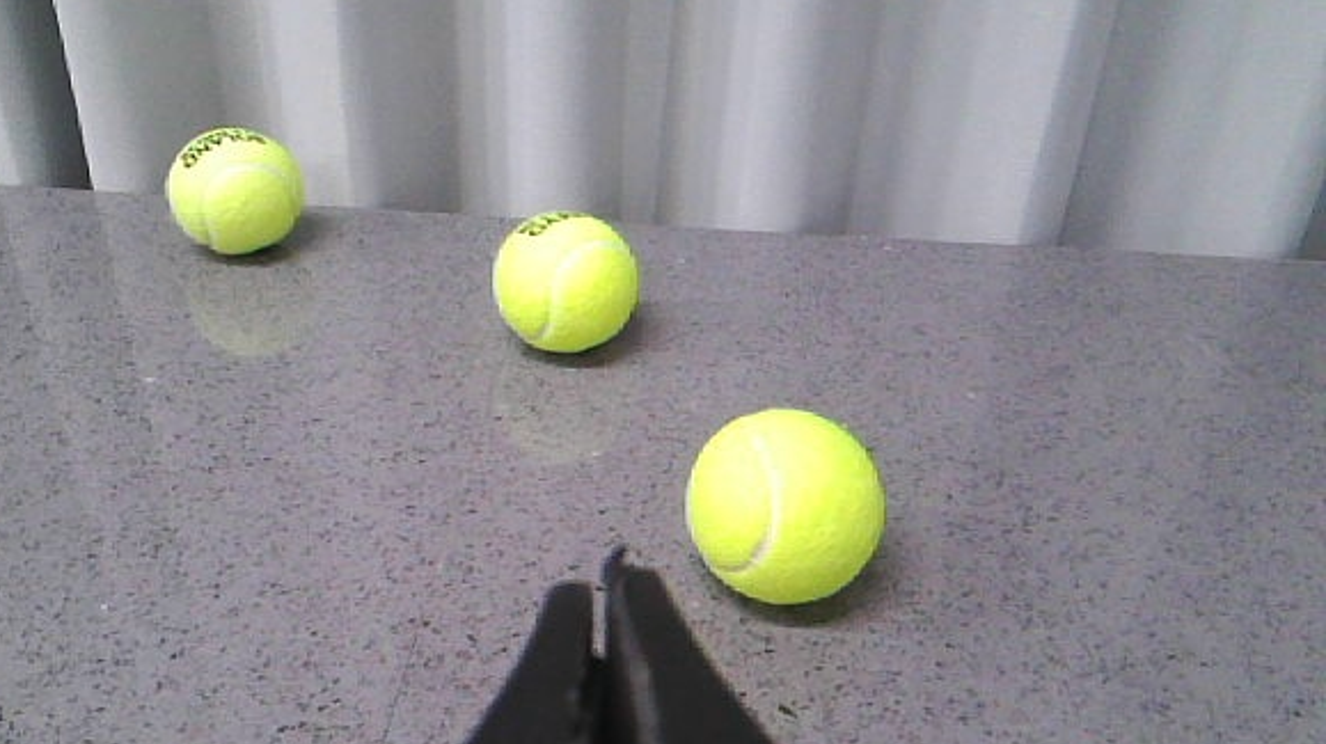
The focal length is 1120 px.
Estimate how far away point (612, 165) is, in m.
0.681
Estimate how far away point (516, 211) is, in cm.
69.4
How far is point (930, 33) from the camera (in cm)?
63.6
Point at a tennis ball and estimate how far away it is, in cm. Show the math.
Position in the image: (784, 497)
Endpoints: (688, 505), (885, 505)
Apparent span = 885 − 688 = 197 px
Physical span ≈ 6.6 cm
Depth = focal length × physical span / apparent span = 1120 × 6.6 / 197 = 37.5 cm
